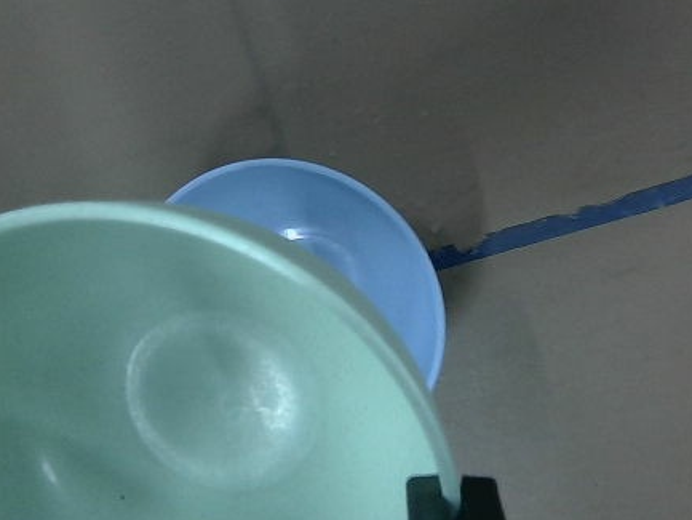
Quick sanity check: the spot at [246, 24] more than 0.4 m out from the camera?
no
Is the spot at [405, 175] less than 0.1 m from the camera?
no
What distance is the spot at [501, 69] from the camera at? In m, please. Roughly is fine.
0.32 m
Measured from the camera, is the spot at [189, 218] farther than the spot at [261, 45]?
no
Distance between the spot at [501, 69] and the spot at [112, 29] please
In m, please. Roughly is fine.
0.18 m
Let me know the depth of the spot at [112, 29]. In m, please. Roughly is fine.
0.35 m
